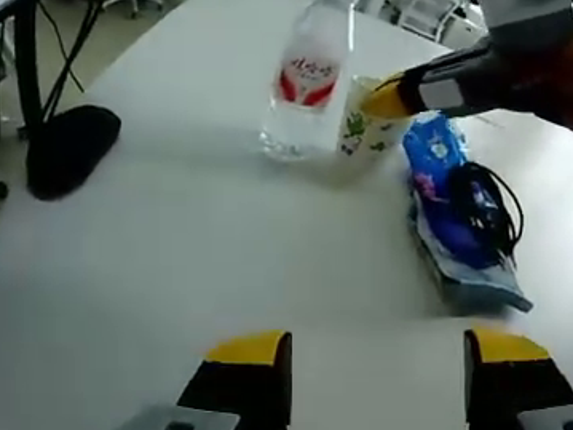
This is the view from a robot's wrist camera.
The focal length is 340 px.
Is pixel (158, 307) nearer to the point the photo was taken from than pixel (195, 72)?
Yes

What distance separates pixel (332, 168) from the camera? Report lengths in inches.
13.0 in

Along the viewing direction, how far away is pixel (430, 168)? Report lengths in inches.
13.1 in

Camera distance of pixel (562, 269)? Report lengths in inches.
12.3 in

